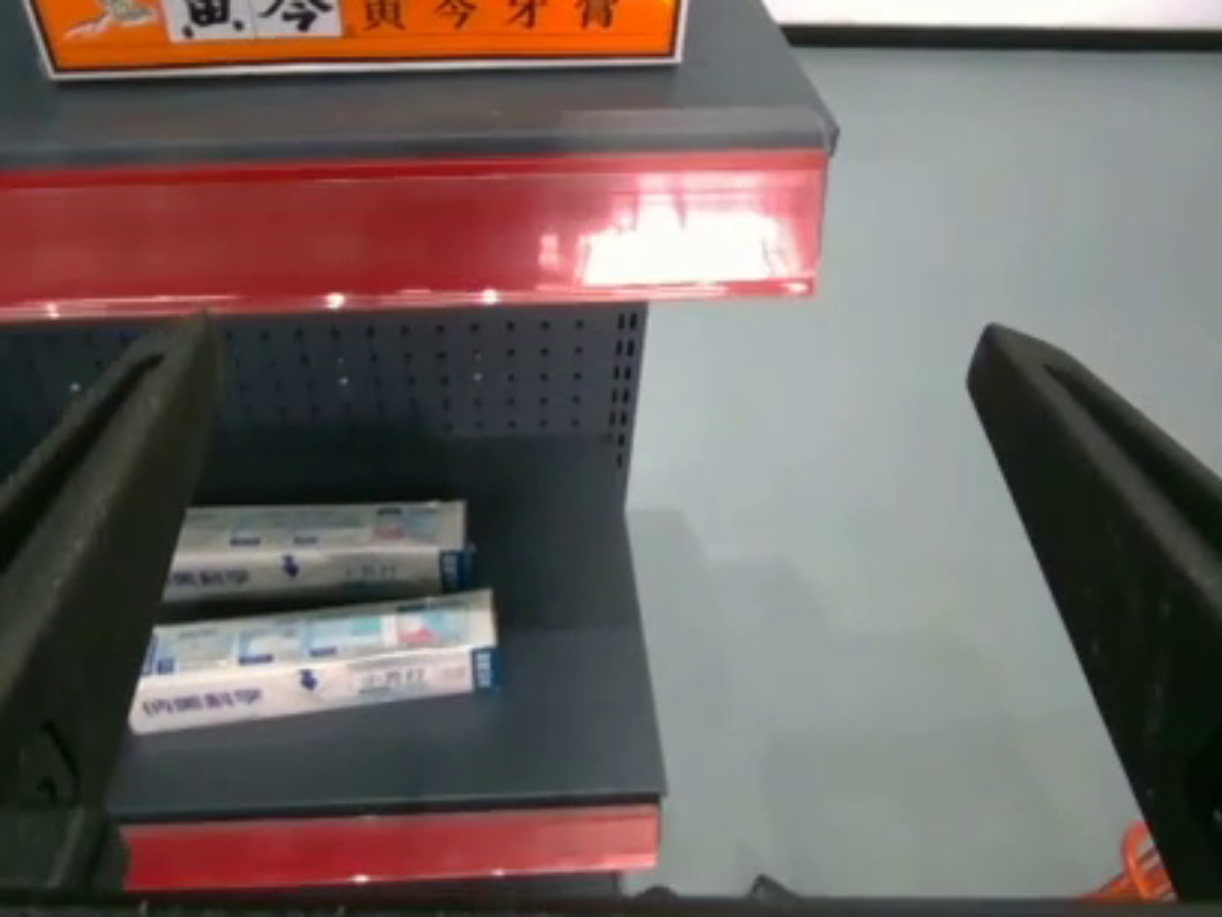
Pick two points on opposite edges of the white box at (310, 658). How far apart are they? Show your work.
True size ≈ 6.1 cm
Edges: (305, 613), (316, 708)
Size in pixels = √((316 - 305)² + (708 - 613)²) = 96 px
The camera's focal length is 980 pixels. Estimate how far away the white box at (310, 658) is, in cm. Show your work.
Depth = focal length · true size / size in pixels = 980 · 6.1 / 96 = 62.3 cm
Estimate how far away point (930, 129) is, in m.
2.22
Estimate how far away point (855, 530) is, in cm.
144.2
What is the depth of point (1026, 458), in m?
0.11
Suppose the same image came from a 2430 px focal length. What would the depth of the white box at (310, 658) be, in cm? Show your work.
Depth = focal length · true size / size in pixels = 2430 · 6.1 / 96 = 154.4 cm
